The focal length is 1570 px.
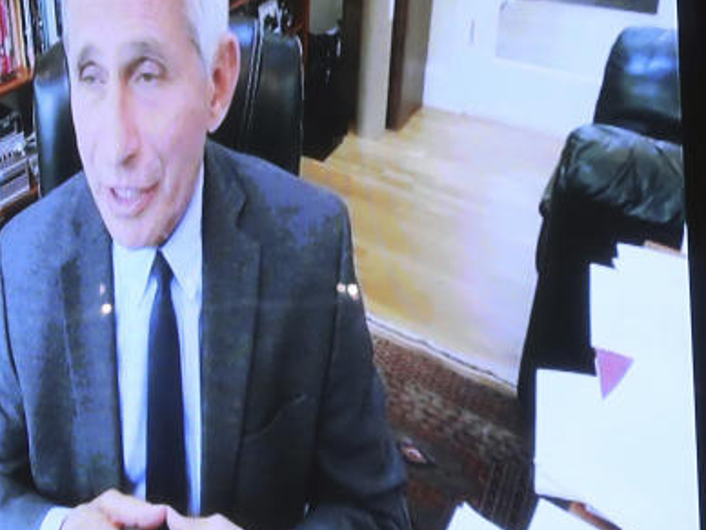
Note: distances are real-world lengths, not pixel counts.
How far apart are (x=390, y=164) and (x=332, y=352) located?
0.68 feet

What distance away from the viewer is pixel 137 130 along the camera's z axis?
172 centimetres

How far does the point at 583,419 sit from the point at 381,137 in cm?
35

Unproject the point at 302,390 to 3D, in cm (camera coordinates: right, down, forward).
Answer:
(-5, 13, 168)

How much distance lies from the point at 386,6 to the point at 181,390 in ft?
1.54

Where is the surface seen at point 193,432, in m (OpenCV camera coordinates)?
(-0.17, 0.18, 1.71)

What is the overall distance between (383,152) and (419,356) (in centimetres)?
21

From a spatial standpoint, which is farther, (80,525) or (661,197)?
(80,525)

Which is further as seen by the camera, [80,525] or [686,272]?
[80,525]

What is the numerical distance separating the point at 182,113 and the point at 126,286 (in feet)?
0.67

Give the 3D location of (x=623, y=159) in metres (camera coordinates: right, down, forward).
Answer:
(0.25, -0.10, 1.51)

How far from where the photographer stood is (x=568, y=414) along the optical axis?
5.04 ft

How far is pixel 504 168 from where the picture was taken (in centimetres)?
158

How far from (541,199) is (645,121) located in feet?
0.41

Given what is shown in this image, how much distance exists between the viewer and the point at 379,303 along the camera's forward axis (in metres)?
1.63

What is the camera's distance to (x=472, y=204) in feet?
5.22

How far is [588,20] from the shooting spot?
1.52 m

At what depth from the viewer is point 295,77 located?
1652 millimetres

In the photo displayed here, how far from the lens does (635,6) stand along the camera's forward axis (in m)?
1.50

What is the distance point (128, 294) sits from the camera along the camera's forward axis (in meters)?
1.74
